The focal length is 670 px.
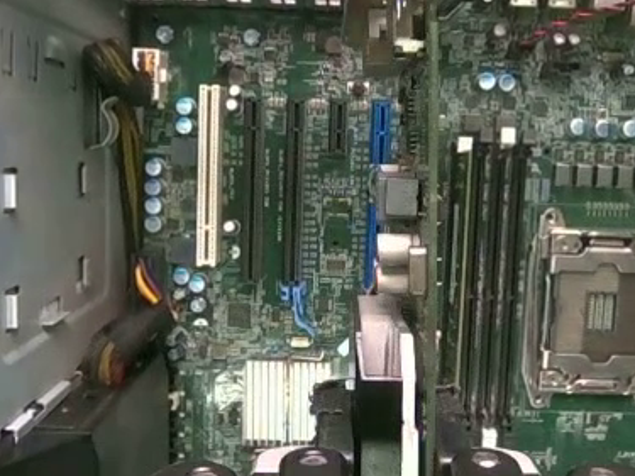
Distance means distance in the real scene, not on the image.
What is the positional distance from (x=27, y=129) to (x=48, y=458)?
0.106m

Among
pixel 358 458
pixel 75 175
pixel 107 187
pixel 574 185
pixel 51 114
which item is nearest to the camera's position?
pixel 358 458

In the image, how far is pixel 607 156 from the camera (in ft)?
1.056

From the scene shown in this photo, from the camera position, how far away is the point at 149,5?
0.317 m

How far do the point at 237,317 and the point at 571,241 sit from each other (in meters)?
0.170

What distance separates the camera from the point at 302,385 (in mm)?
338

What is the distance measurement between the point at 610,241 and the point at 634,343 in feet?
0.178

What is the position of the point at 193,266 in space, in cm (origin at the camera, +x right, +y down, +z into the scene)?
(-6.0, 1.4, 33.2)

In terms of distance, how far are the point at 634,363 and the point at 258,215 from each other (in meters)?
0.204

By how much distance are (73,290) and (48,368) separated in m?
0.035

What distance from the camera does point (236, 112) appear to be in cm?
32.1

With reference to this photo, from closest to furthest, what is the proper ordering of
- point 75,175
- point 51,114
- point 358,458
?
1. point 358,458
2. point 51,114
3. point 75,175

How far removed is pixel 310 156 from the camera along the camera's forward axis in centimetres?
32.6

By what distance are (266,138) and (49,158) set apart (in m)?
0.112

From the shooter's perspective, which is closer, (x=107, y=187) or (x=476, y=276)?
(x=107, y=187)

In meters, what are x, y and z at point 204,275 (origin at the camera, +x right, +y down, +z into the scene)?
(-0.055, 0.018, 0.331)

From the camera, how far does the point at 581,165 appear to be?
320 millimetres

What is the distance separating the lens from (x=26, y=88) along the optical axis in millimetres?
220

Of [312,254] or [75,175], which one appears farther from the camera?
[312,254]

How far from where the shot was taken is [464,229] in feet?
1.063

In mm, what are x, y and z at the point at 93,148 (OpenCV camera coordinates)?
(-93, -38, 281)

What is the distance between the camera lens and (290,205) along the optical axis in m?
0.328

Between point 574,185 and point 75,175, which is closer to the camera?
point 75,175
